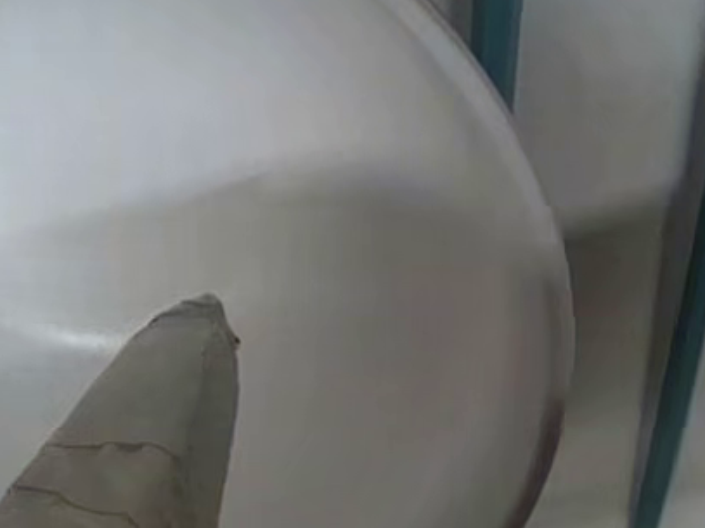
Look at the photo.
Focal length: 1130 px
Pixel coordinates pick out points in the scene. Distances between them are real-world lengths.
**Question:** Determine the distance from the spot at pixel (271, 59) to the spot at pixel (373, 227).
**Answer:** Taking depth into account, the spot at pixel (271, 59) and the spot at pixel (373, 227) are 0.028 m apart.

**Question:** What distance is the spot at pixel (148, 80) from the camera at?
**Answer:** The distance from the camera to the spot at pixel (148, 80) is 0.174 m.

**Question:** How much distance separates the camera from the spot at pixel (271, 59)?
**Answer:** As far as I can tell, the spot at pixel (271, 59) is 0.169 m from the camera.

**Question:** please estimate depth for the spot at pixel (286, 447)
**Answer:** From the lens, the spot at pixel (286, 447) is about 0.186 m away.

